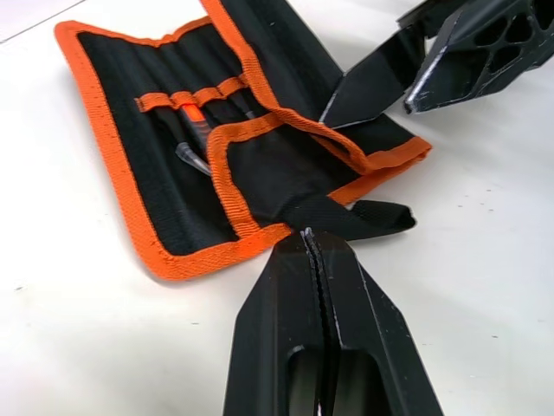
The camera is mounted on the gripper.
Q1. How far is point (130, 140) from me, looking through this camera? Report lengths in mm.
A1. The camera is 163 mm from point (130, 140).

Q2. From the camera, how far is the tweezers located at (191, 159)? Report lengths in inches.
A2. Approximately 6 in.

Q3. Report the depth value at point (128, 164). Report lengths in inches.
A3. About 6 in.

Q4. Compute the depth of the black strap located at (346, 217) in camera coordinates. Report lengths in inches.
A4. Around 6 in.

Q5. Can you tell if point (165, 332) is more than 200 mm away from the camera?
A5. no

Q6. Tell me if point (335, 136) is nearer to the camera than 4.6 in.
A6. no

